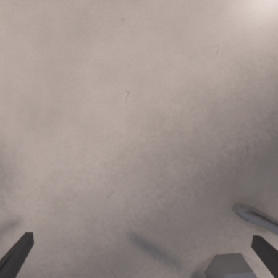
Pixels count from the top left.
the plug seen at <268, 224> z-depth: 13.7 cm.
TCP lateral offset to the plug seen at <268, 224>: Right 8.8 cm.
